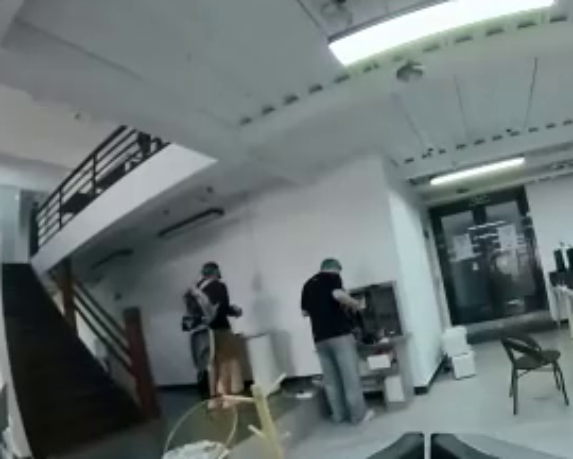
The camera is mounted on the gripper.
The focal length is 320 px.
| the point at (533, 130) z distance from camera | 3.16 m |
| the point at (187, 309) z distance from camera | 3.59 m |
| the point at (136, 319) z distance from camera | 3.79 m |
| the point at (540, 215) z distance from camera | 4.00 m |
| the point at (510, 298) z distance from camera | 4.03 m |
